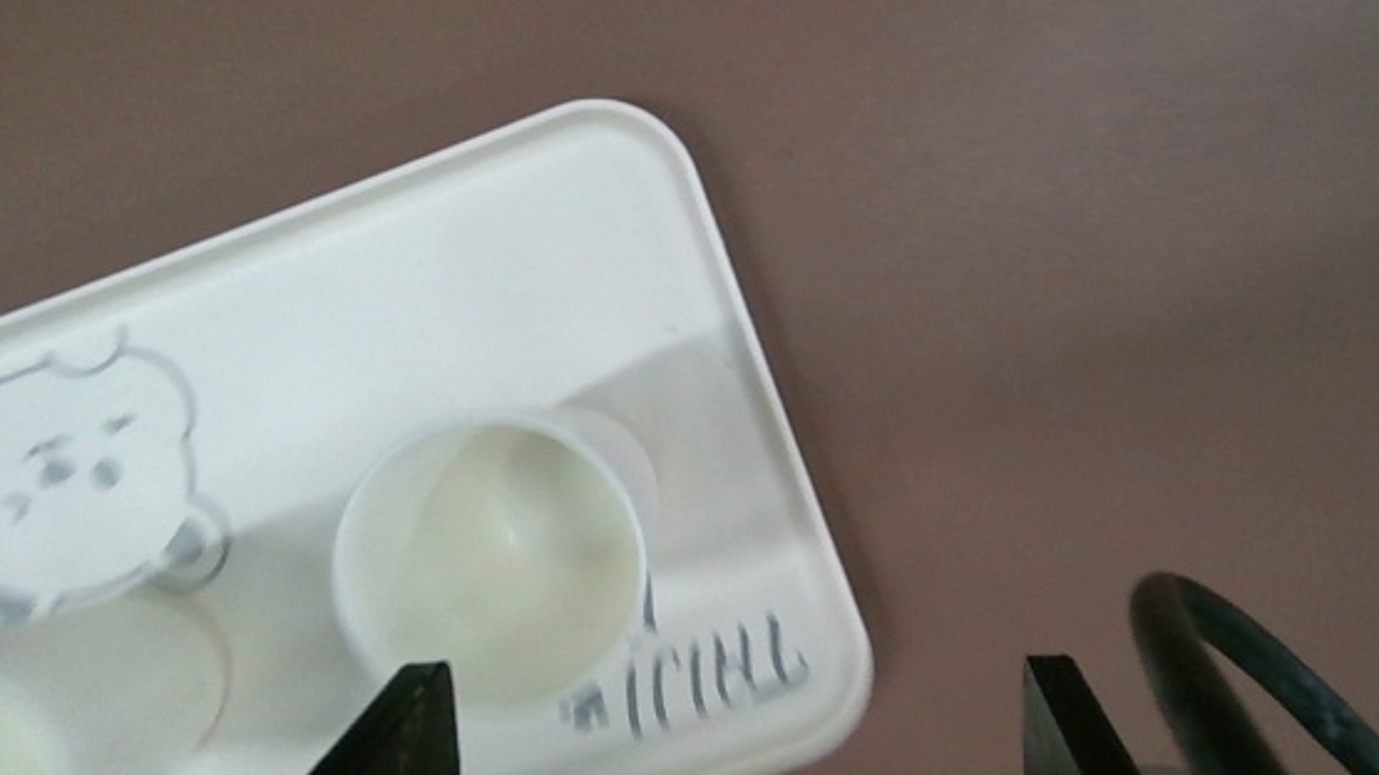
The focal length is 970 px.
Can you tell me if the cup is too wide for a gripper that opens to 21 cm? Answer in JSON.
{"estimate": false}
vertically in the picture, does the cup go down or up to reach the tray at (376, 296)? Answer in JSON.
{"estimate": "up"}
